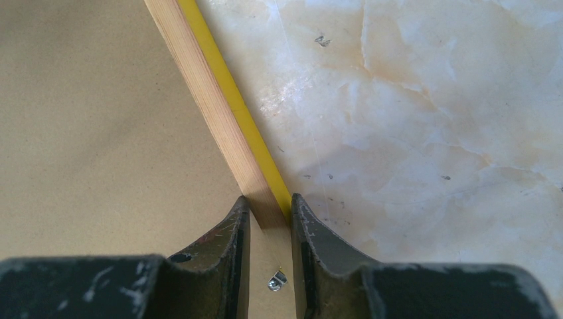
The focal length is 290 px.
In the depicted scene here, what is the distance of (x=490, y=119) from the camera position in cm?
12.4

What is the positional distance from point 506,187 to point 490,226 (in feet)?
0.07

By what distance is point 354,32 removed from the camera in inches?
5.08

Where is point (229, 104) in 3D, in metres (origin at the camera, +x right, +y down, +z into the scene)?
(-0.024, -0.027, 0.134)

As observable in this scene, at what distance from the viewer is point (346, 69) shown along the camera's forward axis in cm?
13.4

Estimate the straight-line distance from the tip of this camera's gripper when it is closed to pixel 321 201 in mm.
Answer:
25

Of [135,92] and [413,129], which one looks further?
[135,92]

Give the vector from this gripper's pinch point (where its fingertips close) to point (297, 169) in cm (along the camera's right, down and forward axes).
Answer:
(1.2, -1.6, 0.3)

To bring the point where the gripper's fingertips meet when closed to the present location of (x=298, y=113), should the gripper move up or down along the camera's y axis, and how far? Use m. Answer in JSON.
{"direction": "up", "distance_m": 0.045}

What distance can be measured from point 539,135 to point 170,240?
0.646 ft

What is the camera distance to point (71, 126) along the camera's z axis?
17.3 cm

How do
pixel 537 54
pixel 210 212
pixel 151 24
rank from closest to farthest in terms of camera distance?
1. pixel 537 54
2. pixel 151 24
3. pixel 210 212

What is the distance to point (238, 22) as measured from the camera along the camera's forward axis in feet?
0.46

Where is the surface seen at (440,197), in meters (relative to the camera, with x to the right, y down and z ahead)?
(0.077, 0.017, 0.138)

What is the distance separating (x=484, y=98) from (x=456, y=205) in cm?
5.0

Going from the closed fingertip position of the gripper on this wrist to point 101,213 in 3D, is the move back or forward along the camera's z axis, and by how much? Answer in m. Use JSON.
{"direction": "forward", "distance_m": 0.037}

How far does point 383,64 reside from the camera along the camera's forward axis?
0.13m

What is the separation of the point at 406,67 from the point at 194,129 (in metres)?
0.11

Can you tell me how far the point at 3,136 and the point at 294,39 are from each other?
0.663 ft

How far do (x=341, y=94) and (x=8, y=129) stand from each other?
213mm

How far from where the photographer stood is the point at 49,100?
17.1cm

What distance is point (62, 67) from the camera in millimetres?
163

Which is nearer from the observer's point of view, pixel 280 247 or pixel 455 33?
pixel 455 33

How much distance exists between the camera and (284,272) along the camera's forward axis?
152mm

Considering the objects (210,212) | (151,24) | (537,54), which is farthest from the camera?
(210,212)

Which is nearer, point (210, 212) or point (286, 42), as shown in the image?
point (286, 42)

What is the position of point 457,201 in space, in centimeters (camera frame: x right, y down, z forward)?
(8.4, 1.9, 13.6)
